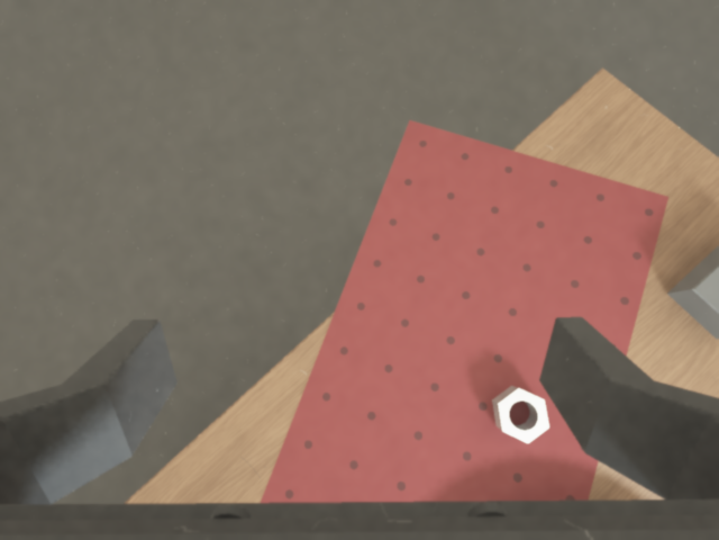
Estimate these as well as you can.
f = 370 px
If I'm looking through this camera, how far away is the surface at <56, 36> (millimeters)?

1462 mm.

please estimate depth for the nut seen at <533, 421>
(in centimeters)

32.4 cm.

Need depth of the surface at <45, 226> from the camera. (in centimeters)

130.9 cm.

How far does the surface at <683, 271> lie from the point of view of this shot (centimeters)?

34.8 cm.

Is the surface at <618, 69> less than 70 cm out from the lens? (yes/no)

No.

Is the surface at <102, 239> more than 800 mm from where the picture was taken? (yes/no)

Yes.

